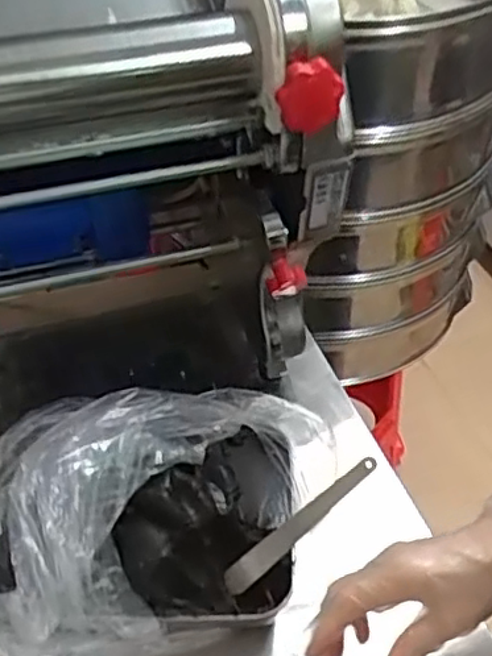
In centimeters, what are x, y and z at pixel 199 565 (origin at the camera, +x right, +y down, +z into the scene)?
(-3.5, 17.9, 52.9)

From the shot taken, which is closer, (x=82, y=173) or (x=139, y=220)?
(x=82, y=173)

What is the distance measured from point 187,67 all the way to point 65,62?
8.5cm

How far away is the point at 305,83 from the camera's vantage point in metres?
0.515

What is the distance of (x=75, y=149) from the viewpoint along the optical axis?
0.569 metres

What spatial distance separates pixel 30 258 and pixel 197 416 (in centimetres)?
24.7

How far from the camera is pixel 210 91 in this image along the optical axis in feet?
1.894

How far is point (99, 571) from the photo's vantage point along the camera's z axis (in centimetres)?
49.8

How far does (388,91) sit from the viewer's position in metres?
0.938

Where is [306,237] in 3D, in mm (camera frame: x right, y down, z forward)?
(51, -69, 648)

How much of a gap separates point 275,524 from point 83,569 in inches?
6.11

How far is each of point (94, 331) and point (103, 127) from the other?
35.4cm

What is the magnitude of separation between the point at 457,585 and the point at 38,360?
0.524 meters

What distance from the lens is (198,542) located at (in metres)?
0.529

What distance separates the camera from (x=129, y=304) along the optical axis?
2.942 feet

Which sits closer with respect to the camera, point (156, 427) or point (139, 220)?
point (156, 427)

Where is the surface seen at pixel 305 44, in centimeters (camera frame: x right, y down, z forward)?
(4.0, -18.4, 54.8)

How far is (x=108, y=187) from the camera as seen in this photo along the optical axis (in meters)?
0.570

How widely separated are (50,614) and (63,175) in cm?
31.1

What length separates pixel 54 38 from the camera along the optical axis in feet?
1.716
